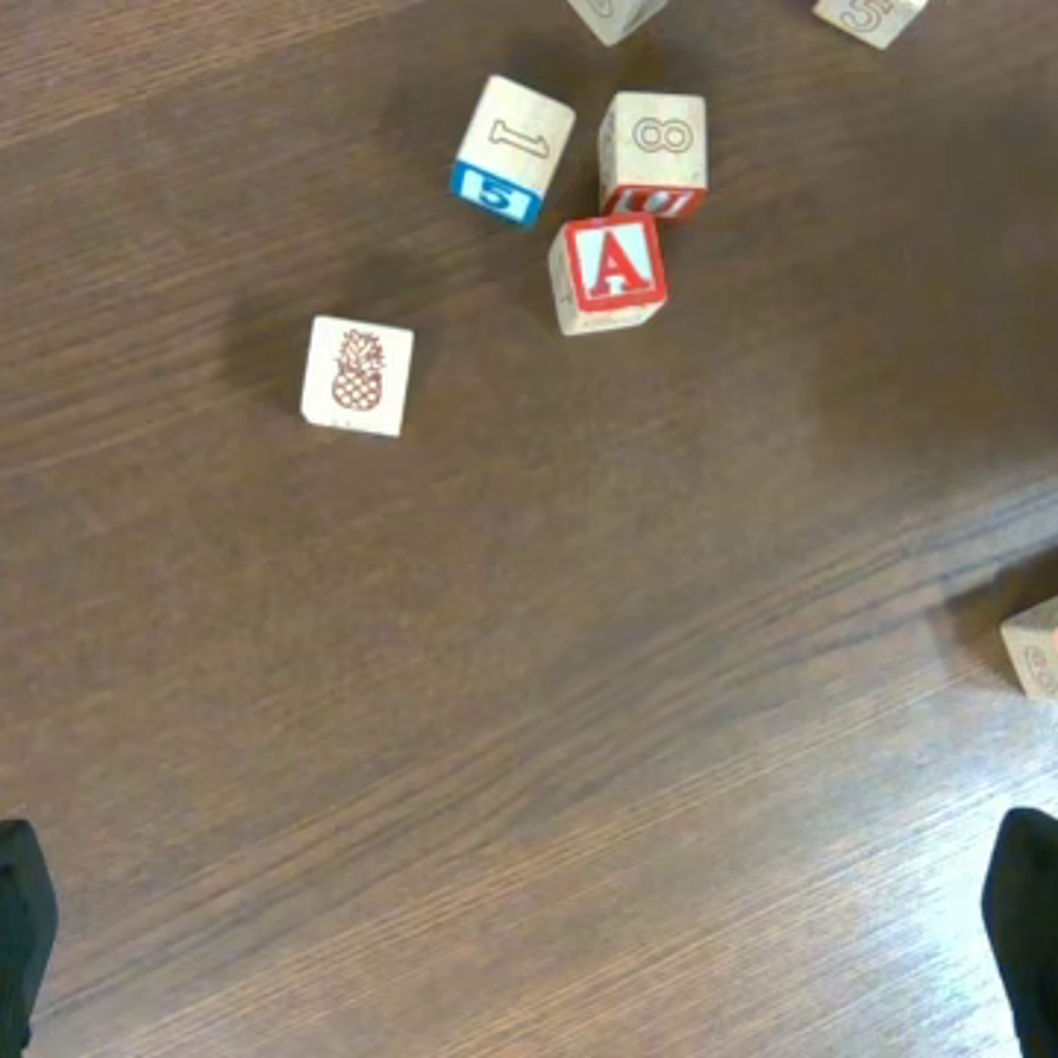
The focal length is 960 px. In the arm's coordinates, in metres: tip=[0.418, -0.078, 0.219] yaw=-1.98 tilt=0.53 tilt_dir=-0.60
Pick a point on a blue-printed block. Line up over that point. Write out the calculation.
Blue-printed block: at (480, 186)
Spot straight below the gripper: (446, 673)
Offset right in the picture ≈ 0.007 m
Offset up in the picture ≈ 0.159 m
Picture right, in the arm's axes = (cos(yaw), sin(yaw)) = (cos(-1.98), sin(-1.98)) = (-0.398, -0.917)
Picture up, in the arm's axes = (-sin(yaw), cos(yaw)) = (0.917, -0.398)
Move = offset right × picture right + offset up × picture up = 0.007 × (-0.398, -0.917) + 0.159 × (0.917, -0.398) = (0.143, -0.070) m
Target = tip + move = (0.418, -0.078) + (0.143, -0.070) = (0.561, -0.148) m
Distance to move = √(0.143² + (-0.070)²) = 0.159 m
Lined up before moving (within 0.02 m)? 0.159 ≥ 0.02, so no
